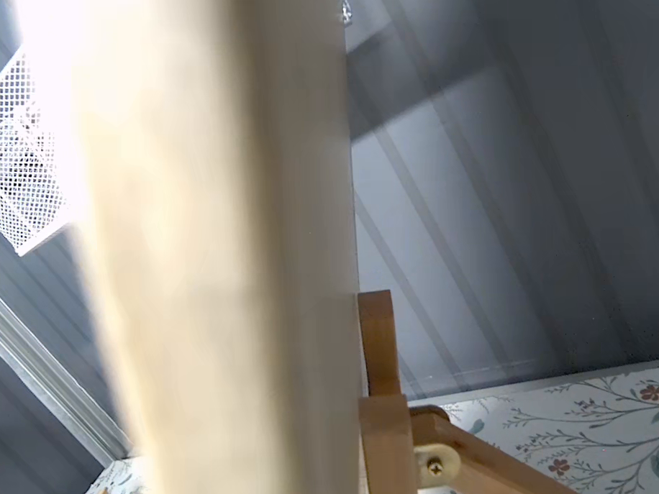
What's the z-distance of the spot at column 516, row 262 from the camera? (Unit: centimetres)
The spot at column 516, row 262 is at a depth of 41.5 centimeters.

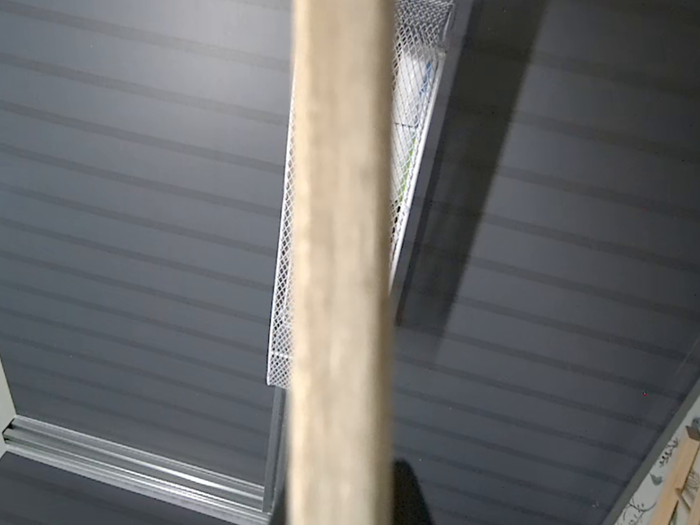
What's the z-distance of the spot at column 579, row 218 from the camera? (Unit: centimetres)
The spot at column 579, row 218 is at a depth of 54.6 centimeters.

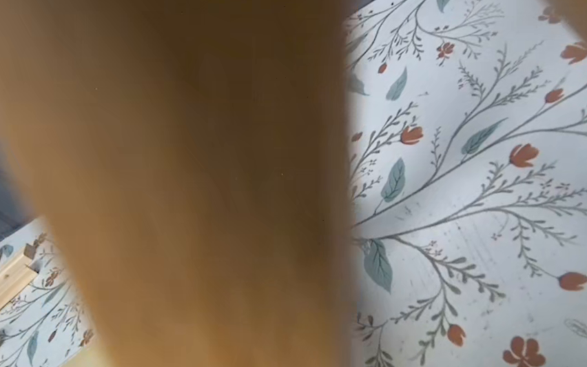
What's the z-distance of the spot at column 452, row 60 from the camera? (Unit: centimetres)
The spot at column 452, row 60 is at a depth of 32.5 centimeters.

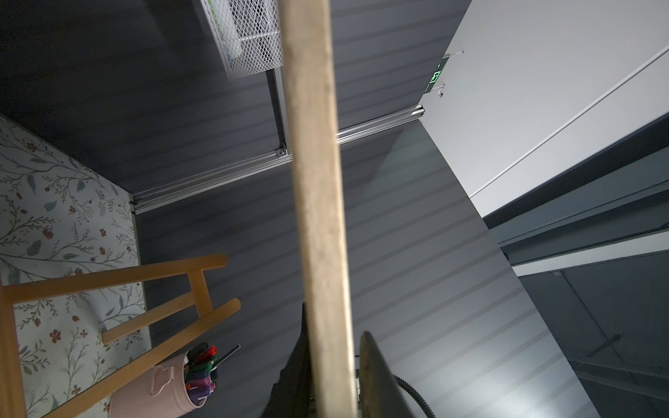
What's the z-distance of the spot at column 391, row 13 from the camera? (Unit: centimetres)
The spot at column 391, row 13 is at a depth of 51.4 centimeters.

